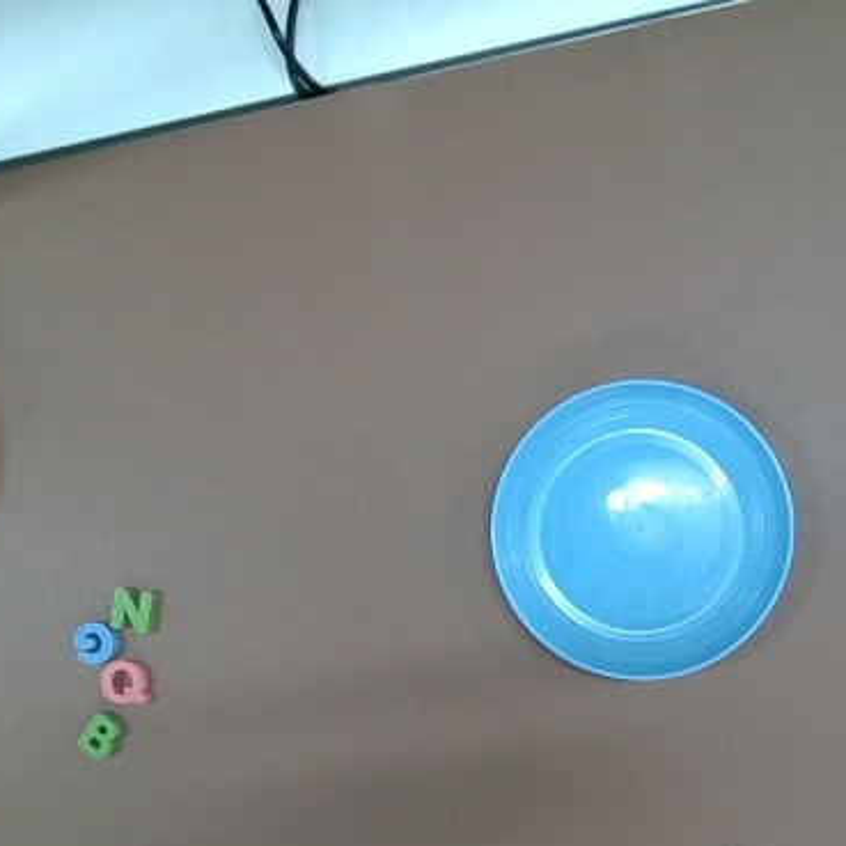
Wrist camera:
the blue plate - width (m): 0.196
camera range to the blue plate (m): 0.598
